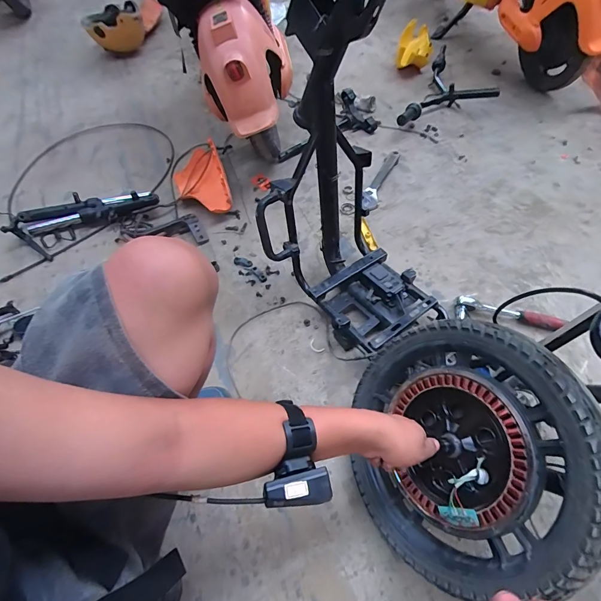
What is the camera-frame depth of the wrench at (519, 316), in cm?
82.7
